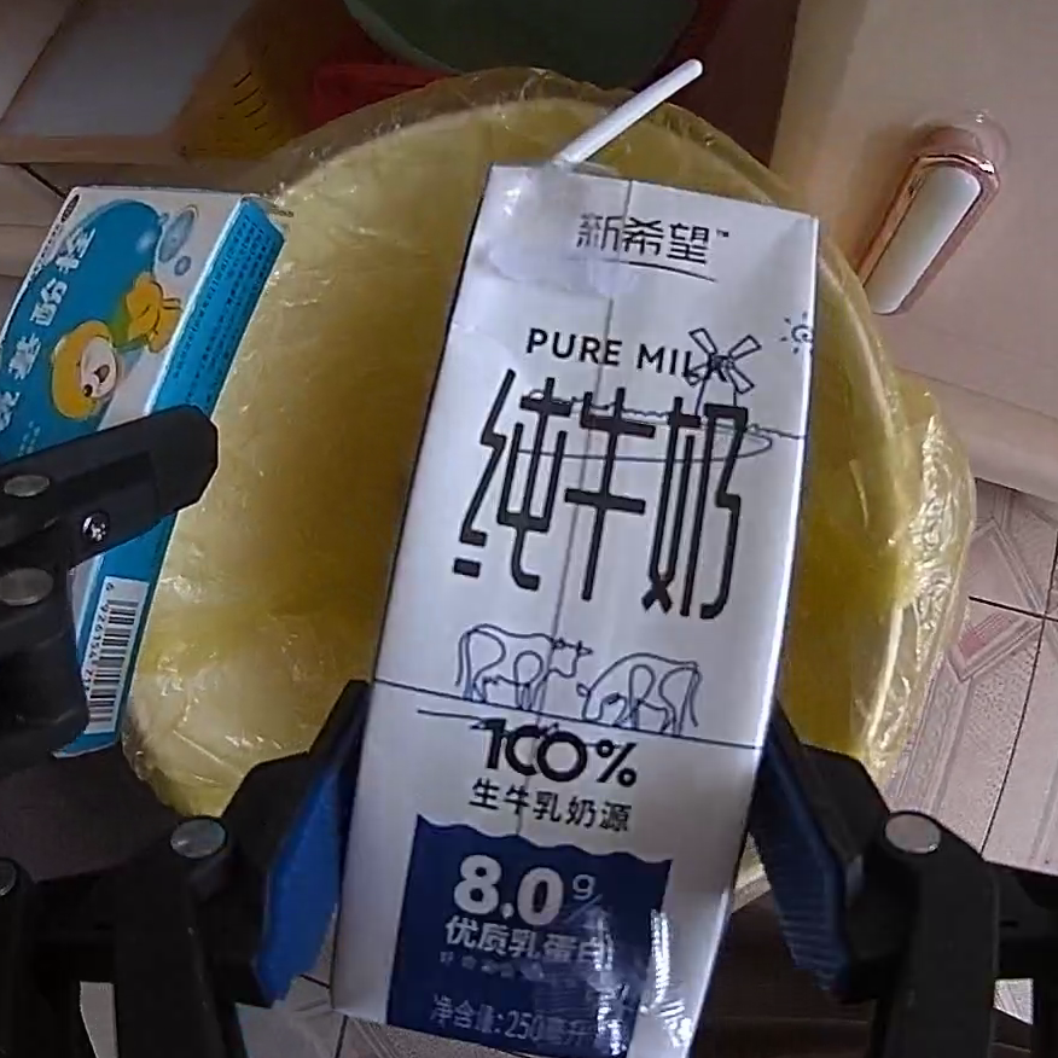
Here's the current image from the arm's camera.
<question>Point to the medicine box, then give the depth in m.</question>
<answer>[139, 337], 0.120m</answer>
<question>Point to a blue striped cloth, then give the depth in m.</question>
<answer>I can't answer that: there isn't a blue striped cloth in the photo.</answer>
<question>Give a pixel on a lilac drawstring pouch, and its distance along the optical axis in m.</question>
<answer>I can't tell, because I don't see any lilac drawstring pouch.</answer>
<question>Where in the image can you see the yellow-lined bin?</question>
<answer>[269, 580]</answer>
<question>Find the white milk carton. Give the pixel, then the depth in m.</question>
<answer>[594, 580], 0.094m</answer>
